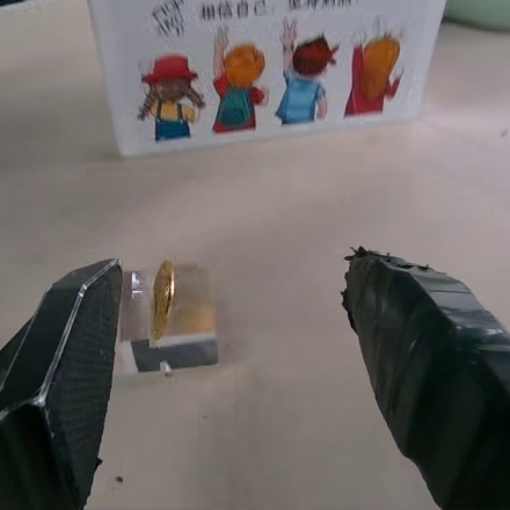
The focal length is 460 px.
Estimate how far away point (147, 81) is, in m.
0.207
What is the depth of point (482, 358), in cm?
6.1
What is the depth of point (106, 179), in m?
0.229
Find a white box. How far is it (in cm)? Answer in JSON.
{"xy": [272, 39], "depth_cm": 20.1}
